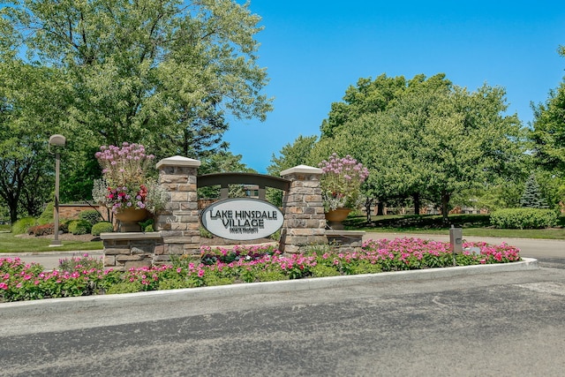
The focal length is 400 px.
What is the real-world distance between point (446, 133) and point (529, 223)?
25.4 ft

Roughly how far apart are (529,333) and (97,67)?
66.1 feet

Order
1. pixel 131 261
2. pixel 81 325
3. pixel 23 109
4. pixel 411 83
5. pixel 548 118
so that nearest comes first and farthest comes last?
pixel 81 325 → pixel 131 261 → pixel 23 109 → pixel 548 118 → pixel 411 83

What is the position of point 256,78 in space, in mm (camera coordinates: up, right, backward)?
(7506, -1772, -27203)

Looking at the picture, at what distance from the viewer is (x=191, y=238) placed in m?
8.55

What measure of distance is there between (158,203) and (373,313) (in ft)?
15.7

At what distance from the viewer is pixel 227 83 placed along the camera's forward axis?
25.1m

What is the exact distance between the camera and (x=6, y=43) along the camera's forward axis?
2158 centimetres

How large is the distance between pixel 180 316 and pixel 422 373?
10.9ft

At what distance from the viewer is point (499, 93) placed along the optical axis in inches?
1187

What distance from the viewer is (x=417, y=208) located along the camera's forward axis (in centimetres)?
4100

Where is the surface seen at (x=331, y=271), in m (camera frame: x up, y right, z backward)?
(-1.67, 0.99, -8.06)

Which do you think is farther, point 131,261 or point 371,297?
point 131,261

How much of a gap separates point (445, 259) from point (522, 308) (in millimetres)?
3346

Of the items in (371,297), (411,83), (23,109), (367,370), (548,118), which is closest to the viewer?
(367,370)

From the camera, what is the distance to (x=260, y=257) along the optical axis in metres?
9.43

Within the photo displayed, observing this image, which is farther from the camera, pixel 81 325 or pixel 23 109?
pixel 23 109

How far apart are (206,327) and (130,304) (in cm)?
185

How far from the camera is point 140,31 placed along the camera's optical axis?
21.7 m

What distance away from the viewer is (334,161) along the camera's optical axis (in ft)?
35.2

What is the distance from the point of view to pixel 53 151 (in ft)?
93.2

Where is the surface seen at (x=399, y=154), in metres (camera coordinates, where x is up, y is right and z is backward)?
(2.56, 8.68, -29.69)

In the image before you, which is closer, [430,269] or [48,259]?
[430,269]
